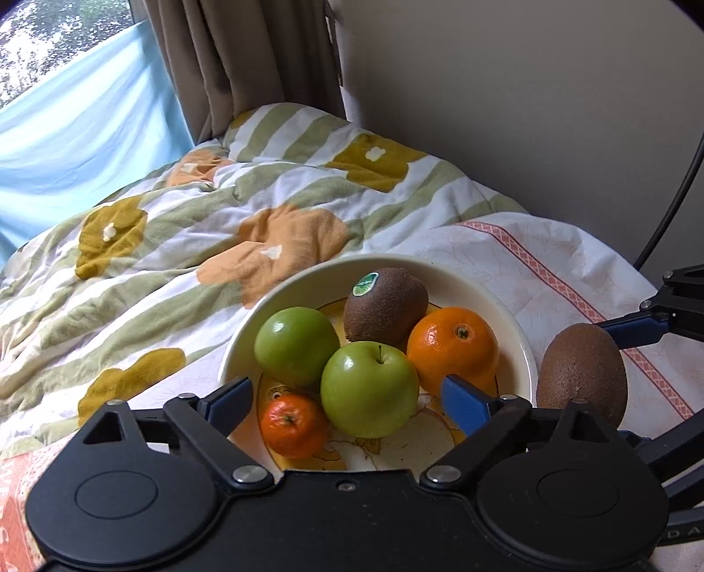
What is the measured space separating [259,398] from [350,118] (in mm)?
1293

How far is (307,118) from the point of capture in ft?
2.75

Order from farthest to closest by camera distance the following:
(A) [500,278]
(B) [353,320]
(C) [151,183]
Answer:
(C) [151,183] → (A) [500,278] → (B) [353,320]

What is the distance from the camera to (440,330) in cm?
18.4

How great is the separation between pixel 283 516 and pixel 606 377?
0.14 m

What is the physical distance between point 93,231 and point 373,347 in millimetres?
862

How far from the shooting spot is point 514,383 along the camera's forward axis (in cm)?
18.6

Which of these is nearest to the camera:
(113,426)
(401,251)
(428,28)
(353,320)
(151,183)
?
(113,426)

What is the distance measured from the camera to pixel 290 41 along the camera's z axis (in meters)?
0.90

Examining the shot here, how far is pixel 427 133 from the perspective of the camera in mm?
928

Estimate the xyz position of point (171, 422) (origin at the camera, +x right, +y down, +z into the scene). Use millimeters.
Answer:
(-51, 34, 82)

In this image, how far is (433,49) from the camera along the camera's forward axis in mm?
694

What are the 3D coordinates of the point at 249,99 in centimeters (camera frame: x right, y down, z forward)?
(-32.1, -67.6, 88.9)

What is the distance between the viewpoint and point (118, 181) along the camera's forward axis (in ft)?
3.32

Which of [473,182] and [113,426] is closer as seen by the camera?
[113,426]

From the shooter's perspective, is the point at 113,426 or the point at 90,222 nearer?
the point at 113,426

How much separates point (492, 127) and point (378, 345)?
32.35 inches

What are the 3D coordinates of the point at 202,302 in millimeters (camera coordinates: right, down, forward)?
(-242, -5, 511)

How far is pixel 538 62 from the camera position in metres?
0.49

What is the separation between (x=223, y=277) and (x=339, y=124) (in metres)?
0.60

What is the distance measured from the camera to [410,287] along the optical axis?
8.50 inches

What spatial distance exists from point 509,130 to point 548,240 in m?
0.60

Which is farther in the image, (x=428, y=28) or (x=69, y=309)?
(x=428, y=28)
